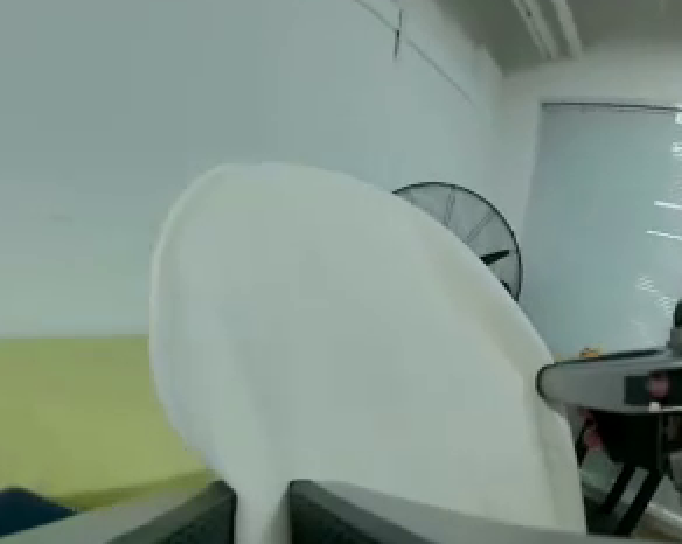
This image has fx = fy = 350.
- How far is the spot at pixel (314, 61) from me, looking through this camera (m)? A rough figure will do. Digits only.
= 1.3
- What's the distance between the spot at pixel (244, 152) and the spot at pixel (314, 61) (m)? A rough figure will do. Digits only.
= 0.5
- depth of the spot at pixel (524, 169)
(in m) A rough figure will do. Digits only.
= 2.5
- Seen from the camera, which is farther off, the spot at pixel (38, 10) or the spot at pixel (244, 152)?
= spot at pixel (244, 152)
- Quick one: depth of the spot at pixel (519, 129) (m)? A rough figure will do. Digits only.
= 2.5
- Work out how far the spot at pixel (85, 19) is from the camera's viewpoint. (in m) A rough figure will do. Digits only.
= 0.7
